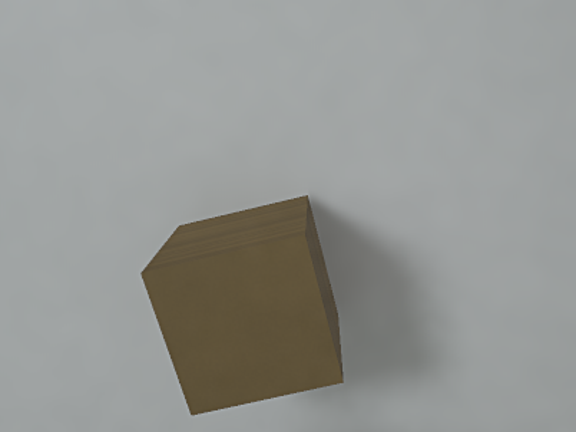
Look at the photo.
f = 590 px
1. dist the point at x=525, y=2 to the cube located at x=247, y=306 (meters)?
approximately 0.110 m
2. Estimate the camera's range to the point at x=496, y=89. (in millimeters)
approximately 163 mm
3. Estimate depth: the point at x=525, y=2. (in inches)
approximately 6.2 in
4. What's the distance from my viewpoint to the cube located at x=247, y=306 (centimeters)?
approximately 14.1 cm
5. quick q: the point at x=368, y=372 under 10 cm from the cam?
no
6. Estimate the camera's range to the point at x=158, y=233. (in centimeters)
approximately 17.9 cm
